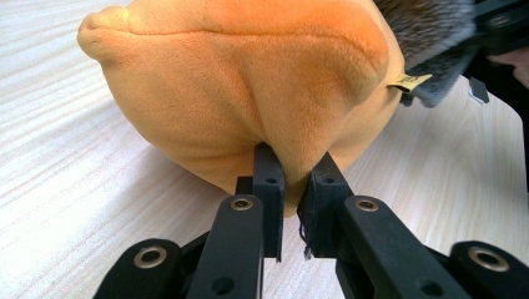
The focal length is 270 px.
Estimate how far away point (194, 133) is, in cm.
9.6
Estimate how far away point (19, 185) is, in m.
0.129
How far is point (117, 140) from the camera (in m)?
0.158
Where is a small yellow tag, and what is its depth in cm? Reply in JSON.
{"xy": [411, 81], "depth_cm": 10.2}
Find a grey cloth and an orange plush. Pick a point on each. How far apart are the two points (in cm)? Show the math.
Grey cloth: pixel (431, 25), depth ≈ 15.1 cm
Orange plush: pixel (237, 87), depth ≈ 9.5 cm
Difference across the image ≈ 11.4 cm
Depth difference = 15.1 - 9.5 = 5.6 cm
Distance = √(difference across the image² + depth difference²) = √(11.4² + 5.6²) = 12.7 cm
